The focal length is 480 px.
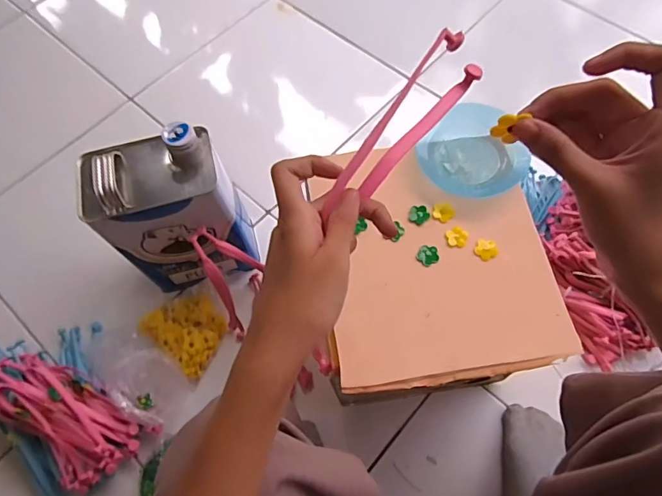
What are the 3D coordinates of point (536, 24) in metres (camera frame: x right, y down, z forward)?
(0.450, -0.488, 1.017)

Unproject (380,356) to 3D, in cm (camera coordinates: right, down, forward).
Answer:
(5.0, 10.7, 46.7)

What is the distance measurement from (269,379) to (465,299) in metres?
0.293

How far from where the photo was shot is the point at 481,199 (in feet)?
1.705

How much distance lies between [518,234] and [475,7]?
748 millimetres

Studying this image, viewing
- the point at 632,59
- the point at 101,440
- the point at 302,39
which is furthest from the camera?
the point at 302,39

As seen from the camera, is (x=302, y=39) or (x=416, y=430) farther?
(x=302, y=39)

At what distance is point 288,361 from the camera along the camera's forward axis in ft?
0.823

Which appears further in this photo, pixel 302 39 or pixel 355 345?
pixel 302 39

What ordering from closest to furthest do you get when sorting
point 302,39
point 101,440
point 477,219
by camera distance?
1. point 477,219
2. point 101,440
3. point 302,39

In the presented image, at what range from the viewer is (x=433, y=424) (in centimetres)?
65.3

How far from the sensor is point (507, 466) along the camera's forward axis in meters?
0.612

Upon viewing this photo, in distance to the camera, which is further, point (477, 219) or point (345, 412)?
point (345, 412)

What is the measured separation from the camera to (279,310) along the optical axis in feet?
0.854

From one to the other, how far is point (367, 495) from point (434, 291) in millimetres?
221

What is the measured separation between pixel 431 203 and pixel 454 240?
51mm

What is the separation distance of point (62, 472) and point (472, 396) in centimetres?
53.6

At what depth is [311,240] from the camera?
0.268 meters

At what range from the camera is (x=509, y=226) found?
50.4cm

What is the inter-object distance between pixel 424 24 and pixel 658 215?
91.7cm

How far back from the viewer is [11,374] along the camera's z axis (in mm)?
642

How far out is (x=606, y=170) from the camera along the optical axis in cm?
23.1

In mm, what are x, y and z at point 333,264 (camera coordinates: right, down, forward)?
(2, 9, 263)
